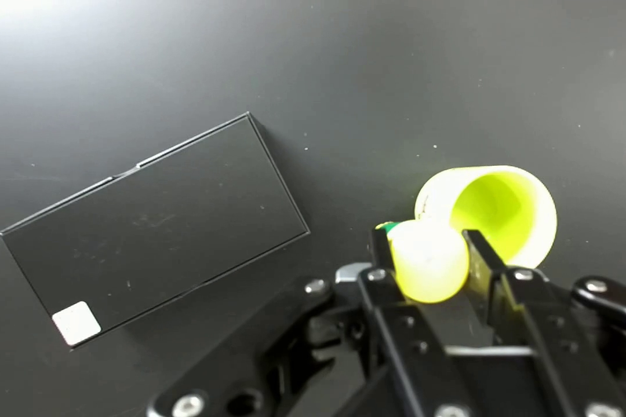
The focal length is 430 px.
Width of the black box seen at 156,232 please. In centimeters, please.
9.9cm.

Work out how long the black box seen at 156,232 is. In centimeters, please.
19.7cm.

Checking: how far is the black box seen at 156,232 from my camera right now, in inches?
12.3in.

